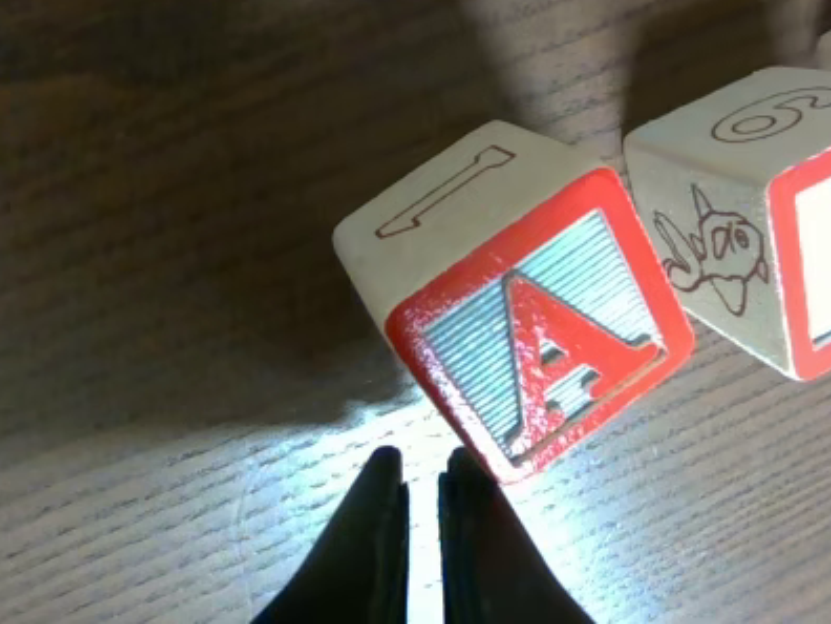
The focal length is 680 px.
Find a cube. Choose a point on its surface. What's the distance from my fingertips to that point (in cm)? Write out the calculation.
Where the fingertips would meet: pixel (411, 488), depth ≈ 9.5 cm
Cube: pixel (494, 255), depth ≈ 6.9 cm
Ahead = object depth - fingertip depth = 6.9 - 9.5 = -2.6 cm
Right of the fingertips ≈ 0.9 cm
Down from the fingertips ≈ -3.3 cm
Distance = sqrt(ahead^2 + right^2 + down^2) = sqrt((-2.6)^2 + 0.9^2 + (-3.3)^2) = 4.3 cm
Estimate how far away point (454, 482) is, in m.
0.082
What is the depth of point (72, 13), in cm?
7.8
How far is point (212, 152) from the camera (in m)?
0.087
